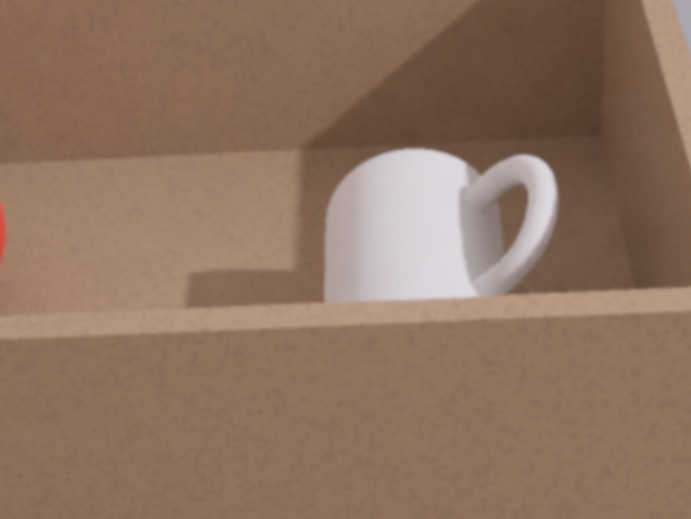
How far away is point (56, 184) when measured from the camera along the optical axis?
787mm

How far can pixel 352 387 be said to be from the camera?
508mm

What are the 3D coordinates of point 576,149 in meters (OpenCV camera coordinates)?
(0.103, -0.049, 0.787)

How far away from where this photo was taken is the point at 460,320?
0.49 metres

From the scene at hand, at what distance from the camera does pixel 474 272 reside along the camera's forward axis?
2.001 ft

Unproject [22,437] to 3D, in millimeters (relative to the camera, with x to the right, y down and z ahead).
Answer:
(-96, 53, 520)

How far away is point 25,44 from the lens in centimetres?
77.0

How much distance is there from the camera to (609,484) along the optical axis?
0.53 m

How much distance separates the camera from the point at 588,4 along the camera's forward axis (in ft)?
2.49

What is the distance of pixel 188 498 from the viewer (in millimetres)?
533

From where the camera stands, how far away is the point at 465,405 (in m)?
0.51
